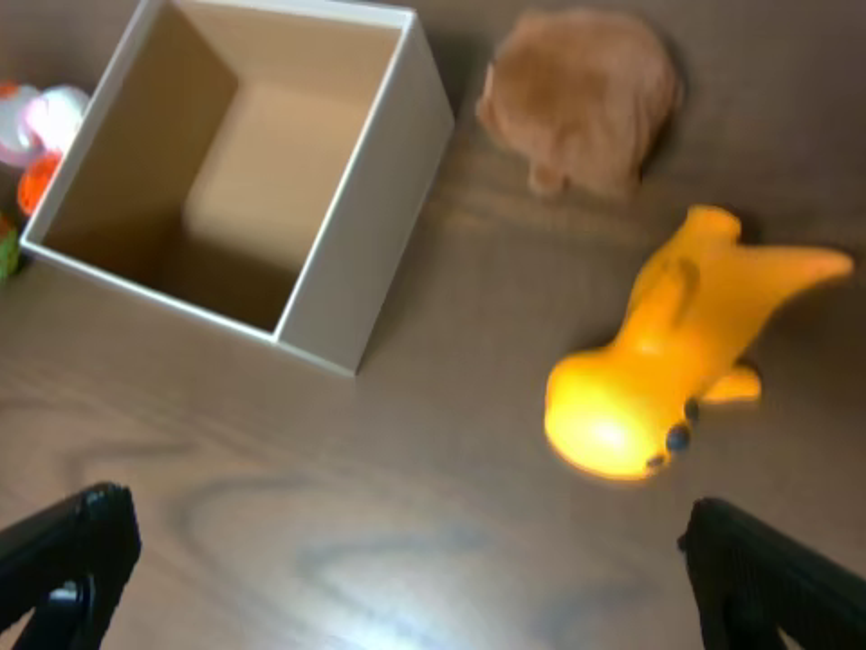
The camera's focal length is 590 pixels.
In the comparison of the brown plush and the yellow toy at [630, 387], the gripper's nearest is the yellow toy.
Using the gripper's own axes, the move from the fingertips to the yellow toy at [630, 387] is 99 mm right, 64 mm down and 155 mm forward.
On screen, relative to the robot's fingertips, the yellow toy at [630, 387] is higher.
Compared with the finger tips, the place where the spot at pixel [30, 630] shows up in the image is lower.
